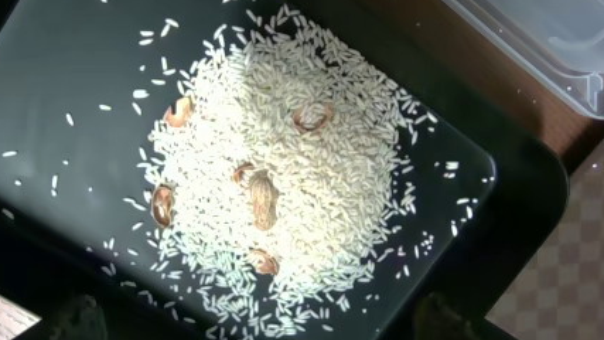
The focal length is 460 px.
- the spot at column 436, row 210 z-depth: 25 cm
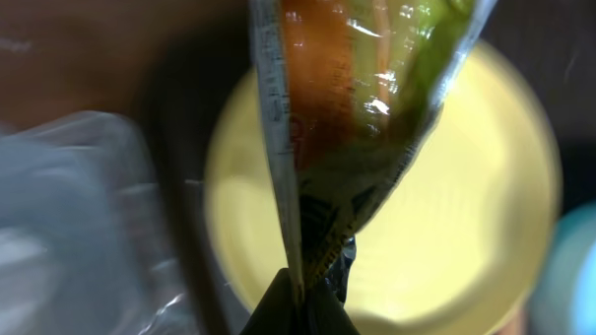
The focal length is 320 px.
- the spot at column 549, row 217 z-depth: 18 cm
